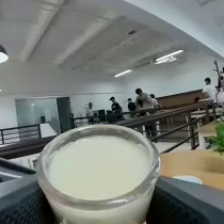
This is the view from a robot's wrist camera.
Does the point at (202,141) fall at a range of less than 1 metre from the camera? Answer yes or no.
no
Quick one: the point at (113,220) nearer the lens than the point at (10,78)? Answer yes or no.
yes
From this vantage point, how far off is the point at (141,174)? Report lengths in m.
0.07
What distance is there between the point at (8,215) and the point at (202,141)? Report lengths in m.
1.85
